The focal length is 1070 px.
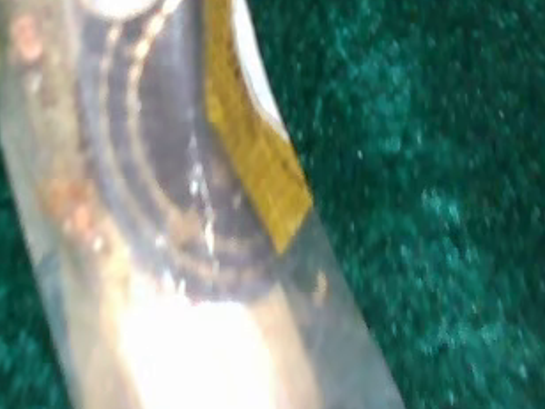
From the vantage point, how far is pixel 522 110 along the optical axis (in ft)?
0.583

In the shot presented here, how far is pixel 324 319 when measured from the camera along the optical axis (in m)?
0.157

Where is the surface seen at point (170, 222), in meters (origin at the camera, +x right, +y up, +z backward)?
(-0.013, -0.002, -0.142)

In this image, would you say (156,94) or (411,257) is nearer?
(156,94)

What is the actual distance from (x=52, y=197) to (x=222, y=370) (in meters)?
0.033

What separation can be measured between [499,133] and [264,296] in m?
0.053

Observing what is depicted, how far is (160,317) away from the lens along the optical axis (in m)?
0.147

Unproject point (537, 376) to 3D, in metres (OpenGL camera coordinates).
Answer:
(0.043, -0.028, -0.187)

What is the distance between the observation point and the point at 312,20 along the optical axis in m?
0.171

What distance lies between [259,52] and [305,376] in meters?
0.051

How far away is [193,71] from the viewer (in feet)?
0.449

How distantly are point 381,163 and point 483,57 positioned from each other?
0.023m

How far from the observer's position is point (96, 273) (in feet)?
0.480

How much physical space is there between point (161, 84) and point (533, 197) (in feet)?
0.240

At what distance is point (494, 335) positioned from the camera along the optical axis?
18.4 centimetres

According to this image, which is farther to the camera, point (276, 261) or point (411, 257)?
point (411, 257)

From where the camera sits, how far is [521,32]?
0.176 m

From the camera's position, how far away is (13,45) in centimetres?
14.0

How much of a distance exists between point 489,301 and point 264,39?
0.187ft

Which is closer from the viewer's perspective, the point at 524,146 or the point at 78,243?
the point at 78,243

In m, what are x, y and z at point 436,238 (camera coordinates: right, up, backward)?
(0.026, -0.005, -0.180)
